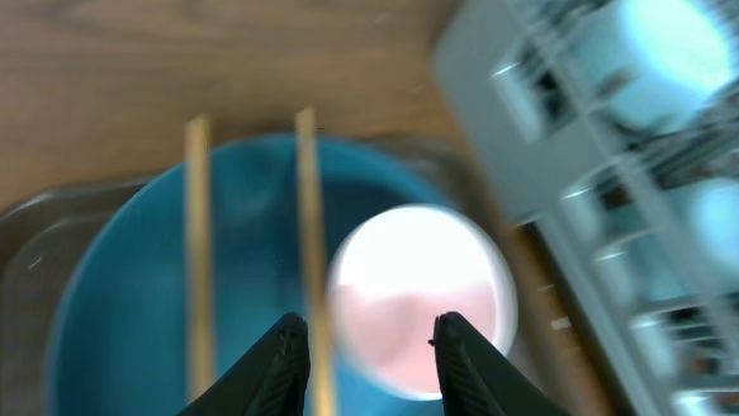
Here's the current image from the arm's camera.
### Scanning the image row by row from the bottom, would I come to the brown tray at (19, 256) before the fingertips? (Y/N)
N.

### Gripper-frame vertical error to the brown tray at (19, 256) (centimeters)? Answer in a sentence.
It's 5.3 centimeters down in the gripper's frame.

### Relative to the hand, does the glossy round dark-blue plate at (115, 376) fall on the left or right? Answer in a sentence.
Pretty sure it's left.

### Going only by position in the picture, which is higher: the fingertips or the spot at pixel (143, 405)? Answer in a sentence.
In the picture, the fingertips appear higher than the spot at pixel (143, 405).

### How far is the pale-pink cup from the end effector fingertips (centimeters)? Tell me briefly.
approx 8.1 centimeters

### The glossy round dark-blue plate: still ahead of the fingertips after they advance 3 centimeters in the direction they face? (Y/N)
Y

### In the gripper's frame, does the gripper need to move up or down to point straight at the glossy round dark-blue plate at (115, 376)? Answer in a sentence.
Go down.

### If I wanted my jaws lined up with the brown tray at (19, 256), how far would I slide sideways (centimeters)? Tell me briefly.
Roughly 18.1 centimeters left for the brown tray.

